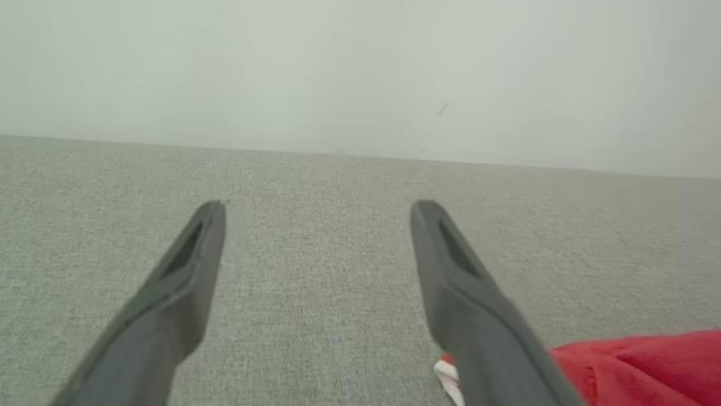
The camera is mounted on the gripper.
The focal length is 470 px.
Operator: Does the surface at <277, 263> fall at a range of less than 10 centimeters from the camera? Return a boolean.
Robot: False
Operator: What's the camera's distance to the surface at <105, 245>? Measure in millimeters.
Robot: 230 millimeters
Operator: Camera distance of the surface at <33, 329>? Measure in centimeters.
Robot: 18.0 centimeters
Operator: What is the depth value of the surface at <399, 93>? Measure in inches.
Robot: 21.0 inches
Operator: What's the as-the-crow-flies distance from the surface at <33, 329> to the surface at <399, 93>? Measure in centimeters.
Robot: 43.3 centimeters
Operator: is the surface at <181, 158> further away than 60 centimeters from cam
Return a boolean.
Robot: False
